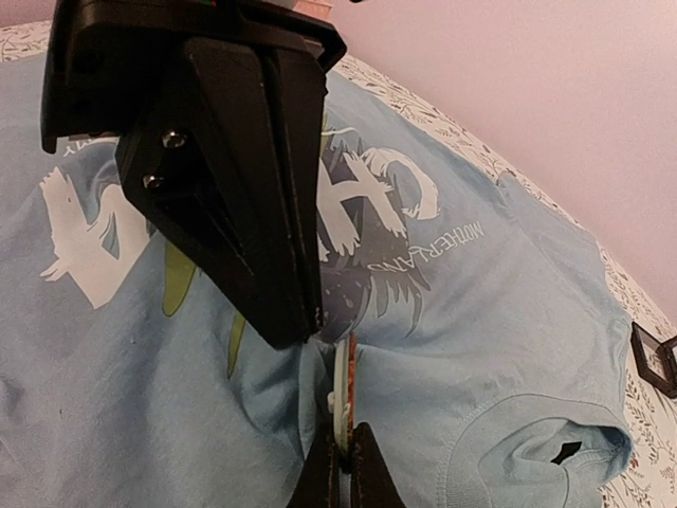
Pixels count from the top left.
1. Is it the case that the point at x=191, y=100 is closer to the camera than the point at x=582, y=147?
yes
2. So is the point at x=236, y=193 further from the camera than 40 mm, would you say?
yes
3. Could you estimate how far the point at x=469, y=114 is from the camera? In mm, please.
537 mm
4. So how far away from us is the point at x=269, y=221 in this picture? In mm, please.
84 mm
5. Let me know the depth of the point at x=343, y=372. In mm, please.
96 mm
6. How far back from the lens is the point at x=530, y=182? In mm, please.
471 mm
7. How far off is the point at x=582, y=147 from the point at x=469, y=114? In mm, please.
192 mm
